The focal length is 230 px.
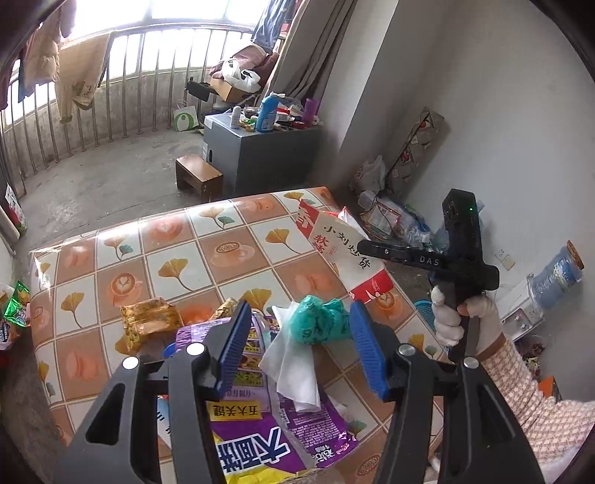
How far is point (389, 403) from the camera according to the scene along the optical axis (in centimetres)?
25.0

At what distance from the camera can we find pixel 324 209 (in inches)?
19.70

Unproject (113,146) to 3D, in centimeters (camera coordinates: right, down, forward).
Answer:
(-150.4, -84.5, 127.1)

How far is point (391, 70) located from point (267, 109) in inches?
30.87

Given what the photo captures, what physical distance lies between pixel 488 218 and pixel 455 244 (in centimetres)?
141.5

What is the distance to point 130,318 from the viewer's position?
223mm

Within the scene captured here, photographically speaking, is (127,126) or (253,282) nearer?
(253,282)

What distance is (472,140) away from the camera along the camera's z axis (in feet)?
3.34

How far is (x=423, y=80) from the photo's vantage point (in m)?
1.08

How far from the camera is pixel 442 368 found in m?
0.07

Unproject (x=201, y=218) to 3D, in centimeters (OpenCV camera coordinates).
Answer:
(-17.5, -5.8, 39.0)

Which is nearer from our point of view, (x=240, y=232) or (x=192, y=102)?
(x=240, y=232)

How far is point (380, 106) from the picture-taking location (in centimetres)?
111.1

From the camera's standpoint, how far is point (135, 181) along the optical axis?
3.546 ft

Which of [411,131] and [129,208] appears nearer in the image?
[129,208]

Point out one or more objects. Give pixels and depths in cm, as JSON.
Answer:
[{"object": "wooden stool", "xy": [199, 177], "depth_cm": 95.1}, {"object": "grey cabinet", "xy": [260, 149], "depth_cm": 95.9}]

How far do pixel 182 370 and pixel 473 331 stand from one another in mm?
285

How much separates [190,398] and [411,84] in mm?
1718
